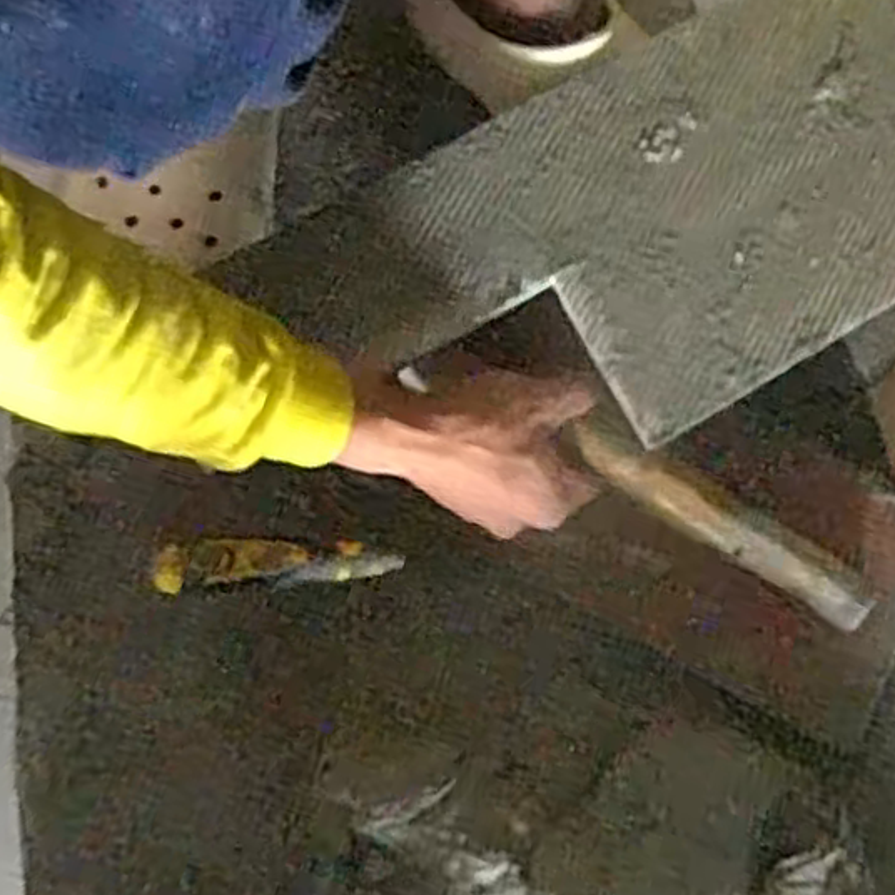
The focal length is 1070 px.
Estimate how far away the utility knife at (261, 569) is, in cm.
54.4
